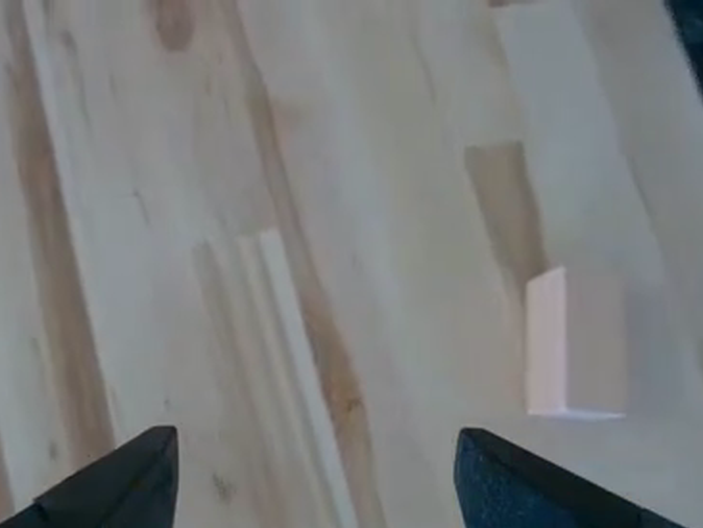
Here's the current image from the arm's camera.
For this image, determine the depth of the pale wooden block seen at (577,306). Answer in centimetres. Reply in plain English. The camera is separated from the pale wooden block seen at (577,306) by 24.8 cm.
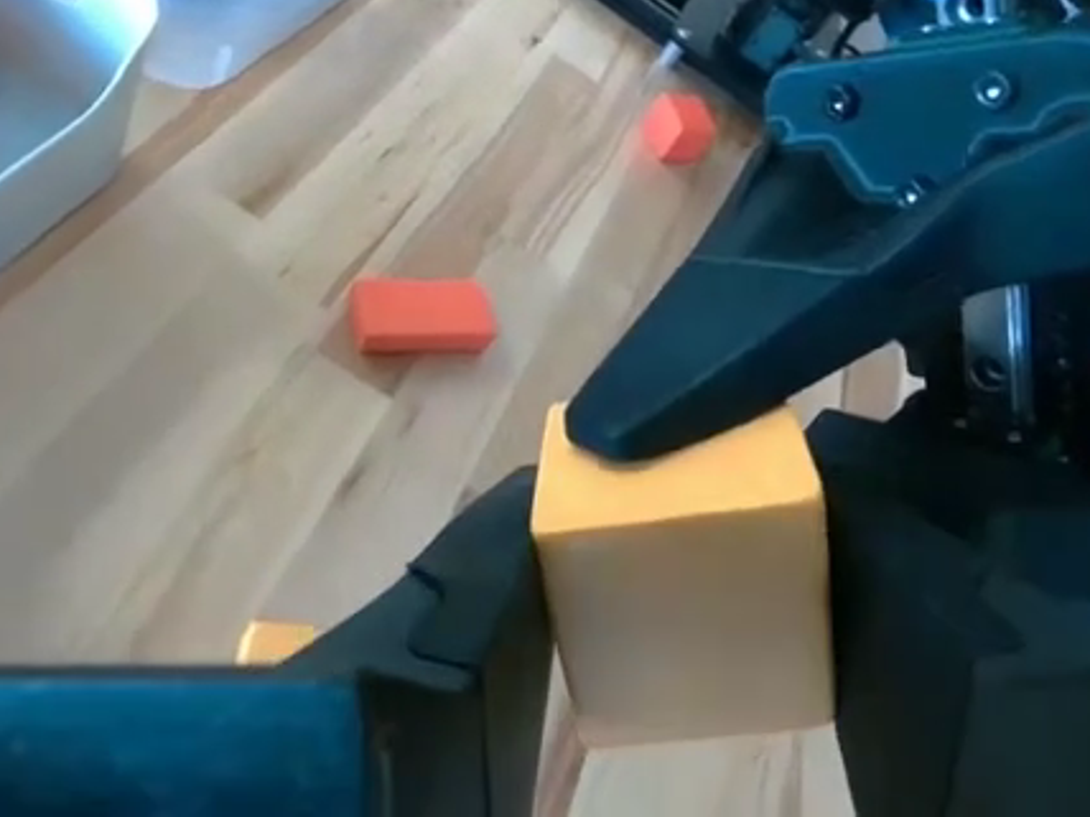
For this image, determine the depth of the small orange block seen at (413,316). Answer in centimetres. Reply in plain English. The camera is separated from the small orange block seen at (413,316) by 35.5 cm.
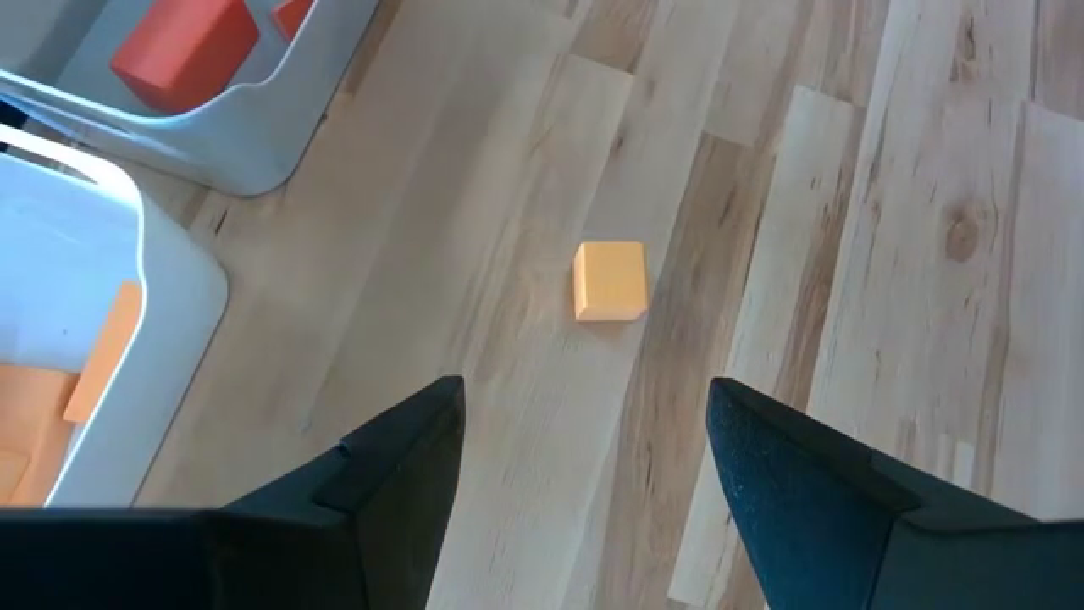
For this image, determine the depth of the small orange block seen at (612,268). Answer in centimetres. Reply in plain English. The camera is separated from the small orange block seen at (612,268) by 24.1 cm.
